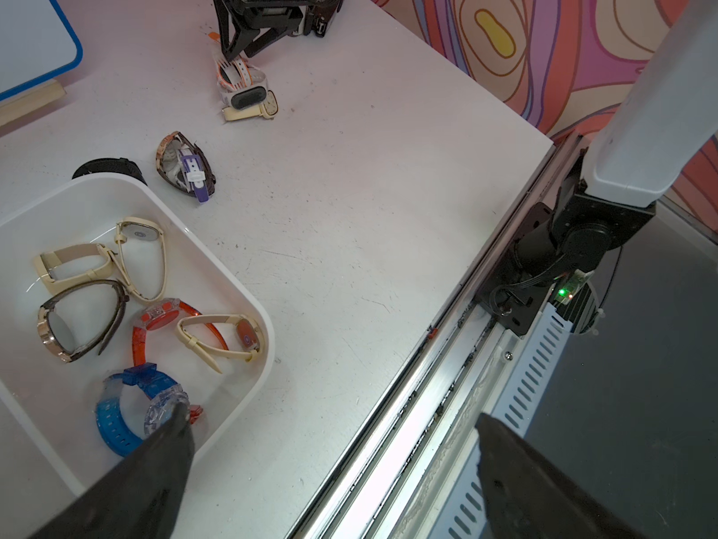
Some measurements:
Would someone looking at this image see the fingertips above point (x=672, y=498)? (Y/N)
Y
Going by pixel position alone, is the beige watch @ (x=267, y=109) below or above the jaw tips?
above
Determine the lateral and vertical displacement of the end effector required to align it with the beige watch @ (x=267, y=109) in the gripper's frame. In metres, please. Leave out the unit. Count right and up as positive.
[-0.085, 0.080]
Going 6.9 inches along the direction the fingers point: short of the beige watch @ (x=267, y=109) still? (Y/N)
Y
